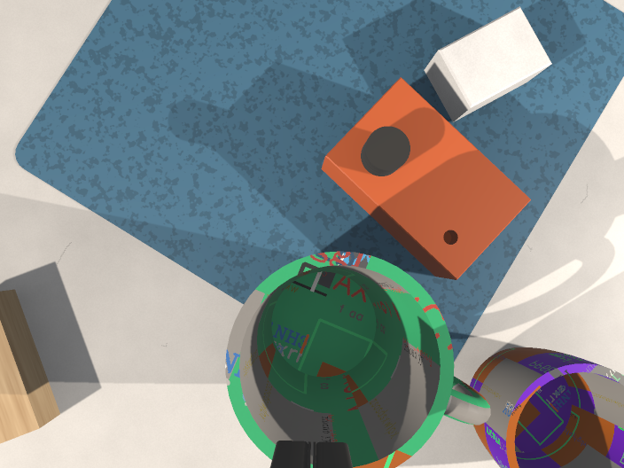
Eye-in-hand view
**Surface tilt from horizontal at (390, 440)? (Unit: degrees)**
89

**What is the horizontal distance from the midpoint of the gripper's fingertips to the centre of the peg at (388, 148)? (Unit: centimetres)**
11.3

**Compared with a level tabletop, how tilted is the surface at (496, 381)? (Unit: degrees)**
87

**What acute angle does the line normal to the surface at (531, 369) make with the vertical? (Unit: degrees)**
90

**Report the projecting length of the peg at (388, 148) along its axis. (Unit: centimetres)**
1.5

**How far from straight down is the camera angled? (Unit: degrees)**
3

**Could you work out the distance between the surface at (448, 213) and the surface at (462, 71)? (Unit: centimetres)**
7.1

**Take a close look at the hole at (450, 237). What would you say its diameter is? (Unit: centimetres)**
0.7

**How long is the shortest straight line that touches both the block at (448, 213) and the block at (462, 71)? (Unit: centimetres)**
1.6

